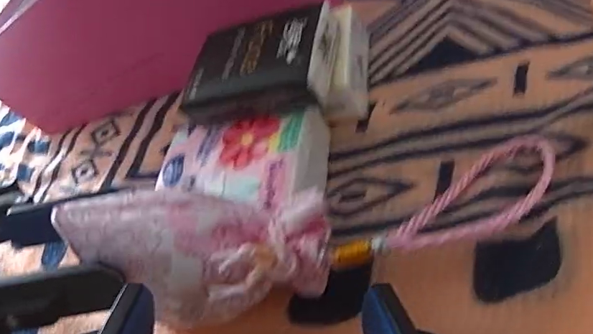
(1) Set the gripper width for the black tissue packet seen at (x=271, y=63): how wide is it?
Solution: Roughly 6.6 cm
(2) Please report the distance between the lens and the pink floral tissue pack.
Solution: Roughly 16.5 cm
